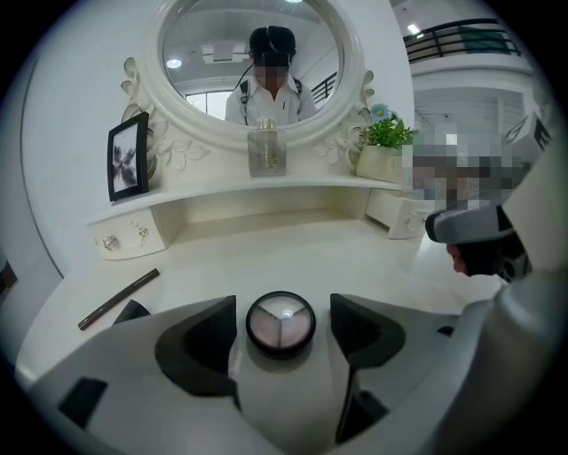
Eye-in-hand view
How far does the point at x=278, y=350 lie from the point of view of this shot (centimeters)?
7.4 cm
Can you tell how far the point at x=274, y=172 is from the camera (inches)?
8.4 in
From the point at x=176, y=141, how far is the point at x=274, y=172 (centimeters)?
21.2 cm
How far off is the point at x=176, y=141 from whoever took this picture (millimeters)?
194 mm
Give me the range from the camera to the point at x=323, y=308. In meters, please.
0.110 m
